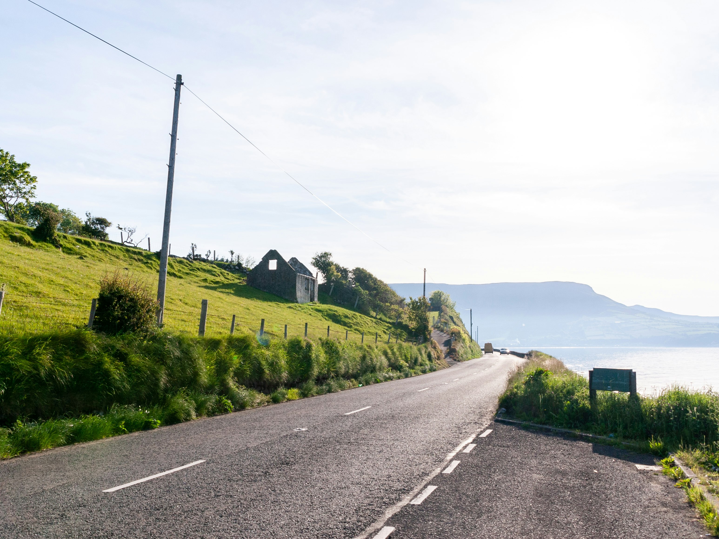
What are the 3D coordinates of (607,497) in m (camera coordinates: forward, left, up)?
(6.80, -3.65, -3.36)

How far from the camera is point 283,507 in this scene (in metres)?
5.87

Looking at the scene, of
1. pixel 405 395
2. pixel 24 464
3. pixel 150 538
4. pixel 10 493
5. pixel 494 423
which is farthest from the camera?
pixel 405 395

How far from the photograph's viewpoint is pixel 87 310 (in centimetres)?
2130

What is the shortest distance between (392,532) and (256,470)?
10.2 feet

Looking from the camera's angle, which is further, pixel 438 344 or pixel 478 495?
pixel 438 344

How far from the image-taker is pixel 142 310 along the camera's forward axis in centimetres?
1324

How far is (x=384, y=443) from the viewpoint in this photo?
9.80 metres

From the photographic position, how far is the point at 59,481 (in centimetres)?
677

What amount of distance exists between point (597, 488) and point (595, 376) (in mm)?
6235

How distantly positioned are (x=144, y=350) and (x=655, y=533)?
1203 cm

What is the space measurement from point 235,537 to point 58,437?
20.5 ft

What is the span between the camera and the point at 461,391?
21.4 meters

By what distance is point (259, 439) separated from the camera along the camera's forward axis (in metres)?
9.92

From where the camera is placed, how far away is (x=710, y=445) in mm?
9518

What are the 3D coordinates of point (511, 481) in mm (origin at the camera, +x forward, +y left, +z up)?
(7435, -2447, -3434)

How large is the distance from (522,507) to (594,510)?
3.16ft

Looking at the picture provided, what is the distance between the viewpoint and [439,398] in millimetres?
18064

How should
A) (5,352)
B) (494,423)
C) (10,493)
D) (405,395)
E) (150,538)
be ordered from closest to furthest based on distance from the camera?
(150,538)
(10,493)
(5,352)
(494,423)
(405,395)

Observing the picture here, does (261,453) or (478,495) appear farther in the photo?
(261,453)

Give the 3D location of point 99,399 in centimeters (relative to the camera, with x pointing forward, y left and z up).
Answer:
(1092, 626, -314)

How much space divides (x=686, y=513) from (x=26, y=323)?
18.2m
